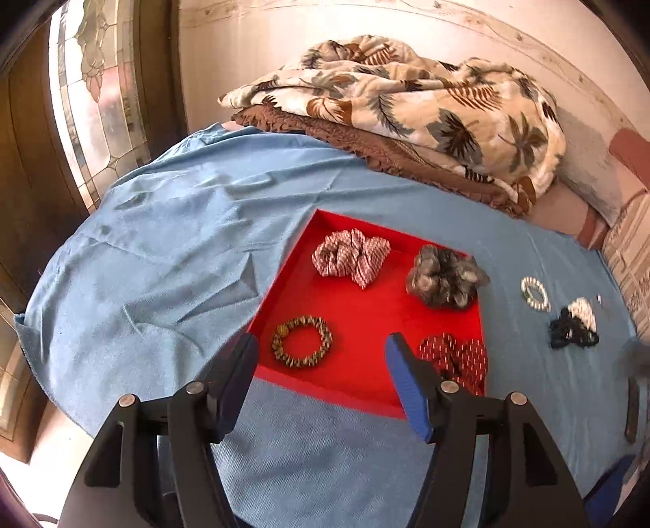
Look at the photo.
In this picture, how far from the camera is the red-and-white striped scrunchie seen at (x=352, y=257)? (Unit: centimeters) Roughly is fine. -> Close to 30 cm.
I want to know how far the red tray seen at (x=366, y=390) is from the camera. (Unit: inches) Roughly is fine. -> About 9 in.
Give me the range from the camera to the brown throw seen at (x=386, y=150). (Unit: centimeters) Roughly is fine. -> It's roughly 52 cm from the lens.
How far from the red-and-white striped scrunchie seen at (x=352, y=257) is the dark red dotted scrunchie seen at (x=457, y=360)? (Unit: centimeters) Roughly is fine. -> About 17 cm apart.
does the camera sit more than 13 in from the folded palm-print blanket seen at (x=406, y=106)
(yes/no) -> Yes.
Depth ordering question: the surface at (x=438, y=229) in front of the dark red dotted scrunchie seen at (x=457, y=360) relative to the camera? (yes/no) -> No.
